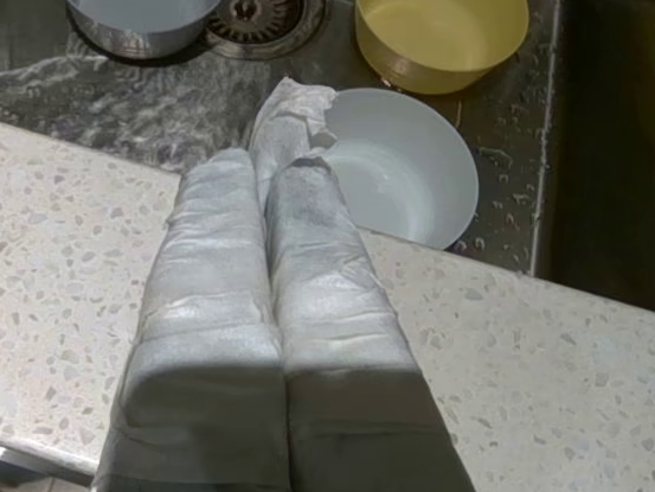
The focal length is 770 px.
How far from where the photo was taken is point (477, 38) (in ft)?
1.835

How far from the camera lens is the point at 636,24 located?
1.610 ft

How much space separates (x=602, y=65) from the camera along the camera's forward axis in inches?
20.51

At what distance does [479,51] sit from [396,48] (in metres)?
0.056

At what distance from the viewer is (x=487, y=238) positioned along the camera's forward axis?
0.508 meters

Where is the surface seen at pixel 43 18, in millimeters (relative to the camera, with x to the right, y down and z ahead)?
(-200, -161, 510)

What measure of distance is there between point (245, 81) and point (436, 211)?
0.156 meters

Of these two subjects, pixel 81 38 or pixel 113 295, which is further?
pixel 81 38

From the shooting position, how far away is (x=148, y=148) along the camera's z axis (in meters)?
0.488

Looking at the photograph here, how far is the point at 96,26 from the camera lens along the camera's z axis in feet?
1.588

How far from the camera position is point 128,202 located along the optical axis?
0.235m

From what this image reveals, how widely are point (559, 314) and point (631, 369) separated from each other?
0.082 ft

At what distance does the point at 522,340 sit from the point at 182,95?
333mm

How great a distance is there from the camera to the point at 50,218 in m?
0.226

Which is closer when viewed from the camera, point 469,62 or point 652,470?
point 652,470

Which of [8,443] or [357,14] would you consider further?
[357,14]

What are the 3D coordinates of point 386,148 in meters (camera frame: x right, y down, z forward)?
(0.036, -0.064, 0.513)

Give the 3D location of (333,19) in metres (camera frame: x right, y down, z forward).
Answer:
(0.003, -0.165, 0.562)

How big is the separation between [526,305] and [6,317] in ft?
0.514

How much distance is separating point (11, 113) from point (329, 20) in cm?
23.8

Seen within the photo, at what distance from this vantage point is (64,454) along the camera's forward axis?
19.8cm
